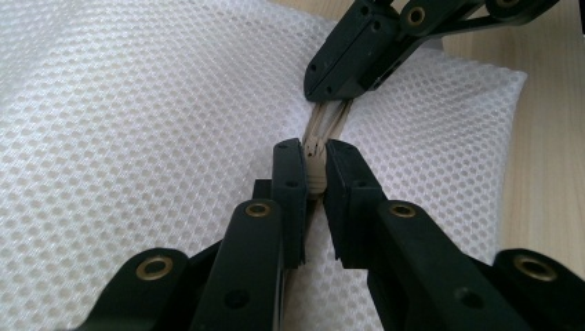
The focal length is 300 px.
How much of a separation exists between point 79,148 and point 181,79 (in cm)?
4.8

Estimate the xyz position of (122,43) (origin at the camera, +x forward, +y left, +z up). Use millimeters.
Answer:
(133, 76, 55)

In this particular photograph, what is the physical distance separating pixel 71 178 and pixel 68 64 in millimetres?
52

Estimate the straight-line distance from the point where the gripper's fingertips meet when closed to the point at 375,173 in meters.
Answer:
0.031

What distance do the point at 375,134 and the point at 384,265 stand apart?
7.8cm

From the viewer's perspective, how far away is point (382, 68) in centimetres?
11.3

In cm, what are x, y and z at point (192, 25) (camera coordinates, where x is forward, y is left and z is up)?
(14.3, 4.8, 6.7)

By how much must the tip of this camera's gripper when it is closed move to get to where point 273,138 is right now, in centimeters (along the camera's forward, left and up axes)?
(1.4, 1.8, 1.3)

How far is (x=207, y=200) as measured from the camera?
0.370ft

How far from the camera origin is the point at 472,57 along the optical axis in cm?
16.6

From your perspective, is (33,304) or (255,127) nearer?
(33,304)

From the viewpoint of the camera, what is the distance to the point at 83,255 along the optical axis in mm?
100

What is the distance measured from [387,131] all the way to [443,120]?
0.107 ft

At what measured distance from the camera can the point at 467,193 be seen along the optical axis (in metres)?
0.131

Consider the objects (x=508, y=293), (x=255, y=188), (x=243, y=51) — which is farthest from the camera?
(x=243, y=51)

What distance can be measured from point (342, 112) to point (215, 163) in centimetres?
6.1

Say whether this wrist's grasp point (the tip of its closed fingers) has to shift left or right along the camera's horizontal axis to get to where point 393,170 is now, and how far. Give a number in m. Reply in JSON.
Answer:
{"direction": "right", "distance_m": 0.034}

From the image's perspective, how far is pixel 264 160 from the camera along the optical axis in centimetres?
12.0

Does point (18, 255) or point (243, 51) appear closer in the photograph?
point (18, 255)

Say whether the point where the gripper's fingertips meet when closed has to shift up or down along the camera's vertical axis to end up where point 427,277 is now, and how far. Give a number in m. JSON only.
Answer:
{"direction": "down", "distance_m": 0.018}

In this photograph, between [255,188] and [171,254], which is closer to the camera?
[171,254]

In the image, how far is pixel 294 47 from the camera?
0.482ft

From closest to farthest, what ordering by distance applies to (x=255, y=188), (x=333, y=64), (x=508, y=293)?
(x=508, y=293)
(x=255, y=188)
(x=333, y=64)

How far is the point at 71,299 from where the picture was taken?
0.094m

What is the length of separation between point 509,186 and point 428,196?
45 millimetres

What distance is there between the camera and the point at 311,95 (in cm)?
13.4

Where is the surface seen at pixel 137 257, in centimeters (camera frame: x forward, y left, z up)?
(6.0, 3.2, -1.9)
